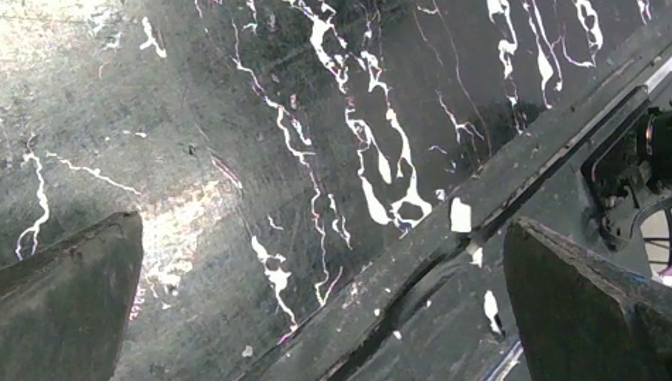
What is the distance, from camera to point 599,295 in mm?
99

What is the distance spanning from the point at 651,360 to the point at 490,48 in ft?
0.982

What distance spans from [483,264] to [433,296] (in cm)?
4.5

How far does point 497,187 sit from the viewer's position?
37.0 centimetres

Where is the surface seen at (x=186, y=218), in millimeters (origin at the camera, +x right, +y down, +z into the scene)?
(-57, 10, 232)

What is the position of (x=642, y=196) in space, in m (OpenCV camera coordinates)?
(0.227, 0.004, 0.454)

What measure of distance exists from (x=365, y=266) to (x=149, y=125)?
122 millimetres

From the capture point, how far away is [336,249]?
27.8 cm

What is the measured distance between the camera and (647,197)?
18.07 inches

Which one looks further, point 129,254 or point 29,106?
point 29,106

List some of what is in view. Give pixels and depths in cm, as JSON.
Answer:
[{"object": "metal rail", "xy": [532, 196], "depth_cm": 39.1}]

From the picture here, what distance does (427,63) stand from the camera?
324 mm

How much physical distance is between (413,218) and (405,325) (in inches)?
2.10

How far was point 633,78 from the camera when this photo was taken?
48.5 centimetres

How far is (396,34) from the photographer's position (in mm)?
309

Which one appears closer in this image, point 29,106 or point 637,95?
point 29,106

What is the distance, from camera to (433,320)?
324 millimetres
